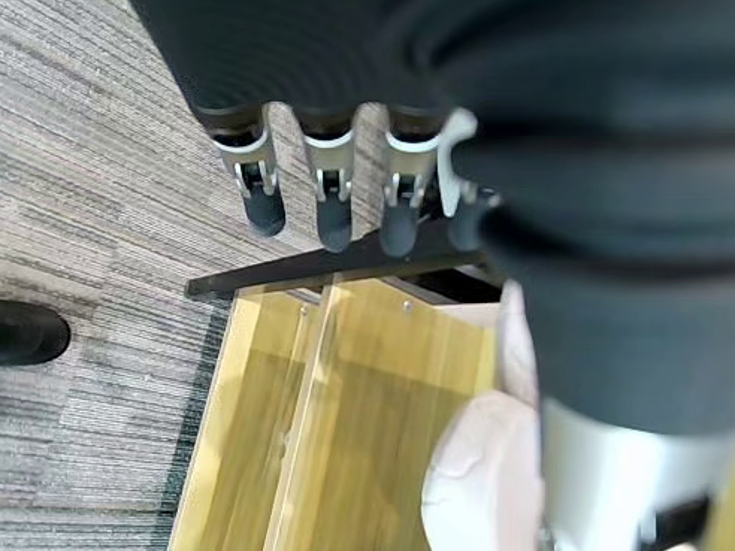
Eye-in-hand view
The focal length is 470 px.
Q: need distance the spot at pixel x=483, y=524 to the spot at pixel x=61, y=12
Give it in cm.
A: 65.3 cm
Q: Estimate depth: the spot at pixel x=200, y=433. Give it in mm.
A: 506 mm
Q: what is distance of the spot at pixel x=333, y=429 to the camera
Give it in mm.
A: 363 mm
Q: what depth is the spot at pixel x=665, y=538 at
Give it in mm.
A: 74 mm
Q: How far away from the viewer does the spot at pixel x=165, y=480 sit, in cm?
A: 55.0 cm
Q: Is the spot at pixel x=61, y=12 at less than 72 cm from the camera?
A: yes
